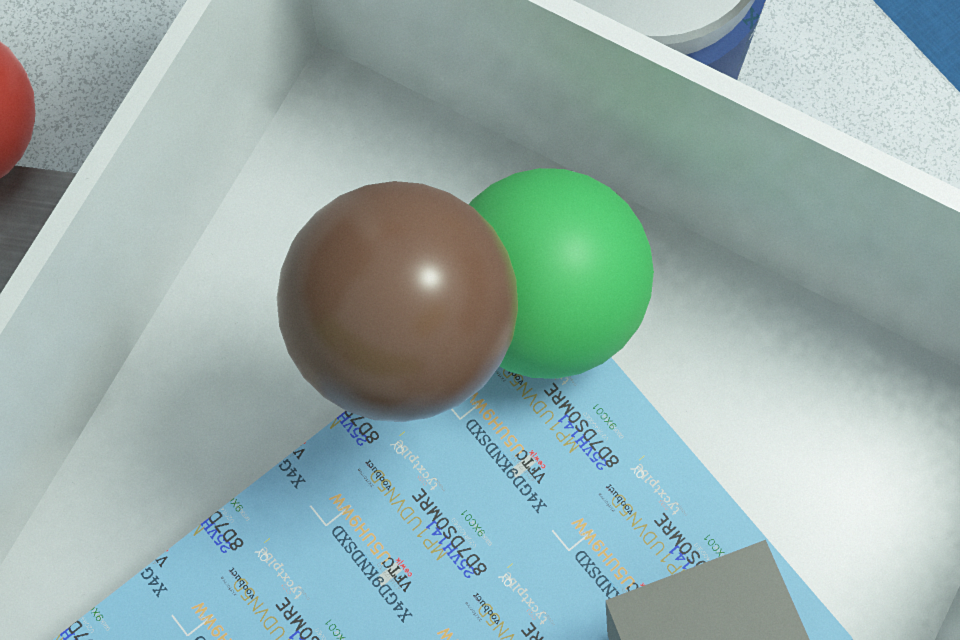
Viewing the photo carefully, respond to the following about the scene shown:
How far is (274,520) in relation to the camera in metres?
0.574

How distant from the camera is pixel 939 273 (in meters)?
0.553

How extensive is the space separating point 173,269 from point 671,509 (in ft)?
0.626

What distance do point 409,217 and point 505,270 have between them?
0.033 metres

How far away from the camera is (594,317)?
0.534m

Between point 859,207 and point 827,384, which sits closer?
point 859,207

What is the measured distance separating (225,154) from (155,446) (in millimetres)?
103

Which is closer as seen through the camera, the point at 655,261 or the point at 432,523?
the point at 432,523

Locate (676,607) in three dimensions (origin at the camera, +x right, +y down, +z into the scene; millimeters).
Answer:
(57, 84, 515)

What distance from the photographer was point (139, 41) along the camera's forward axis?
65.0cm

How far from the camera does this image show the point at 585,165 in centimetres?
62.3

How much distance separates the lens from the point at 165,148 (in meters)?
0.549

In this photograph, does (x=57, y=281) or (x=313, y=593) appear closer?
(x=57, y=281)

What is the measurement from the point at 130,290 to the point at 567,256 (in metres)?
0.152

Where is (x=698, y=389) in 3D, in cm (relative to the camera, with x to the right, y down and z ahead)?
(7.6, 2.4, 61.3)

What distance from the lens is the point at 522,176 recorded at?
0.550m

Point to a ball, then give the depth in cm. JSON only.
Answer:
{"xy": [569, 269], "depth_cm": 52.9}

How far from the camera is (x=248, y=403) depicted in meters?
0.611
